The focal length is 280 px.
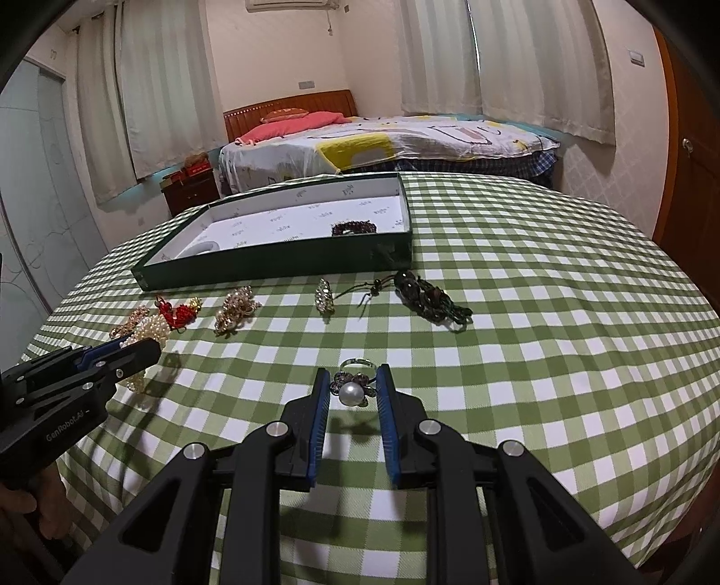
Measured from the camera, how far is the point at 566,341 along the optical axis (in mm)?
143

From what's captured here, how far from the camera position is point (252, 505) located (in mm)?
45

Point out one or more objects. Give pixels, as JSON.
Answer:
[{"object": "pearl ring", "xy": [351, 389]}]

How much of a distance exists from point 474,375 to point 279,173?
910mm

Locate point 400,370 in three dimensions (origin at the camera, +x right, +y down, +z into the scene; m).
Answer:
(0.028, 0.035, 0.153)

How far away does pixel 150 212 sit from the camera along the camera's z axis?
1946 millimetres

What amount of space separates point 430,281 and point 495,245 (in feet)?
0.32

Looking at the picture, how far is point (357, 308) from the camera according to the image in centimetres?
19.9

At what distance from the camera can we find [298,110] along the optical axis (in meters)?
1.89

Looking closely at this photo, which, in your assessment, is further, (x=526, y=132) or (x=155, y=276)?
(x=526, y=132)

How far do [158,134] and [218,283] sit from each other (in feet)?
8.12

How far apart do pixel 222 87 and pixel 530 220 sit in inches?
109.89

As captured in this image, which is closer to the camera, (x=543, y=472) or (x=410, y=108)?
(x=543, y=472)

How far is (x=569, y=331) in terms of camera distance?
0.15 meters

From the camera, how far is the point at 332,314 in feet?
0.65

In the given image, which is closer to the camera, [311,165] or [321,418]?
[321,418]

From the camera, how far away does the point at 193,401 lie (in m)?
0.15

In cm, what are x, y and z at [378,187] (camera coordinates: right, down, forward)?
(4.0, -17.7, 37.5)
